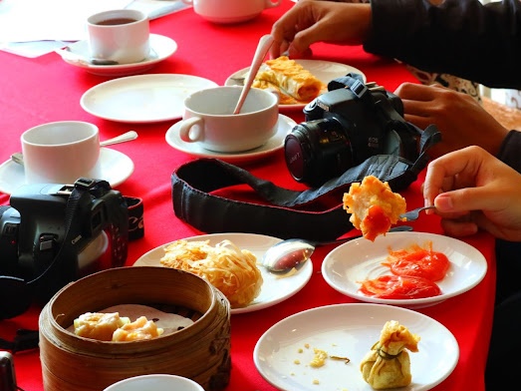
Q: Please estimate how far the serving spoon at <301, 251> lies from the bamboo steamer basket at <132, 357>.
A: 28.0 cm
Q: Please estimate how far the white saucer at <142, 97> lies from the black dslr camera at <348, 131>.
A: 37.5 cm
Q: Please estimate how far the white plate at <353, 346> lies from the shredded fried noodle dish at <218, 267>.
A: 13.8 cm
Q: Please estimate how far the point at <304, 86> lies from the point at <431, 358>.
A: 63.8 cm
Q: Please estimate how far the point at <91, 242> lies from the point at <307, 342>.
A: 21.7 cm
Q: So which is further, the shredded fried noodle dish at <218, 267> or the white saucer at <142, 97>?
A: the white saucer
